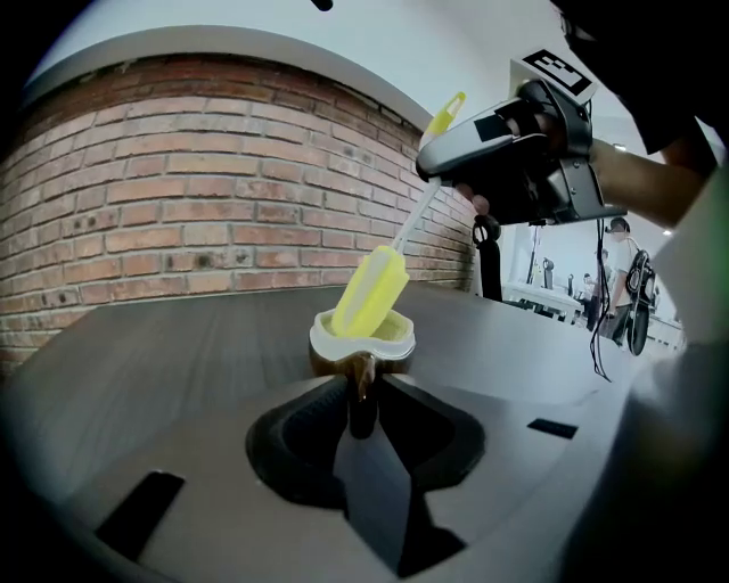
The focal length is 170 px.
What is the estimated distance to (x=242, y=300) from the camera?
35.5 centimetres

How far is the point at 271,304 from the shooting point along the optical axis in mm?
356

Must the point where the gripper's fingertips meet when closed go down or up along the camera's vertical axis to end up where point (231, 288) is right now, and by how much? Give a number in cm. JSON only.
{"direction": "up", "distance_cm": 5.8}

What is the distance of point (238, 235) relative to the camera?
1.165 ft

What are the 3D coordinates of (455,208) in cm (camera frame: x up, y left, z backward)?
(47.9, -51.9, -88.1)

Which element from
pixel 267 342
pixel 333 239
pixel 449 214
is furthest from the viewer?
pixel 449 214

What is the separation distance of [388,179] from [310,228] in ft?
1.18

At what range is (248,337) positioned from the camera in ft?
0.74

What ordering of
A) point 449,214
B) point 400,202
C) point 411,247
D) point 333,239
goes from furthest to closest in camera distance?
point 449,214 → point 411,247 → point 400,202 → point 333,239

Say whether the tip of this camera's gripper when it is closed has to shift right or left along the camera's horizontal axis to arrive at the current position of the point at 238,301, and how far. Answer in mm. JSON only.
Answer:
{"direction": "left", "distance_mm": 306}

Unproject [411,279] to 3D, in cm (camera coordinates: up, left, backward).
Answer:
(5.2, -21.2, -78.3)

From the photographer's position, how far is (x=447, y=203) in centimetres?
82.1

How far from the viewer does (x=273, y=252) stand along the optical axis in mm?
419

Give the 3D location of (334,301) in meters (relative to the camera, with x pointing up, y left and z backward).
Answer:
(-0.027, 0.080, -0.423)

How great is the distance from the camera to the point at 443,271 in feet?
3.10

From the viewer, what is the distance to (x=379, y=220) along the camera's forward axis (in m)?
0.60

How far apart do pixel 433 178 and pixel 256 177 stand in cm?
44.2

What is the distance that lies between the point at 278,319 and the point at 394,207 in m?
0.57

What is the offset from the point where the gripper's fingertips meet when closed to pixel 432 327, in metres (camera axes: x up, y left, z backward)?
(-0.017, -0.118, -0.202)

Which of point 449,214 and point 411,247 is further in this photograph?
point 449,214

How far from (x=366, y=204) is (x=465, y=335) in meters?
0.49

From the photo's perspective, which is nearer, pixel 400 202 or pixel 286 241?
pixel 286 241

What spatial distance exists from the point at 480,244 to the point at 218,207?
105.0 cm

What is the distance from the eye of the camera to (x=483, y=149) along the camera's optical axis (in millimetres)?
85

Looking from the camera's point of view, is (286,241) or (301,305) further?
(286,241)

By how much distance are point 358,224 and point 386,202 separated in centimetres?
15.9

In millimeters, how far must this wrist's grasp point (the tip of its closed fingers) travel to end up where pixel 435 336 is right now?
203
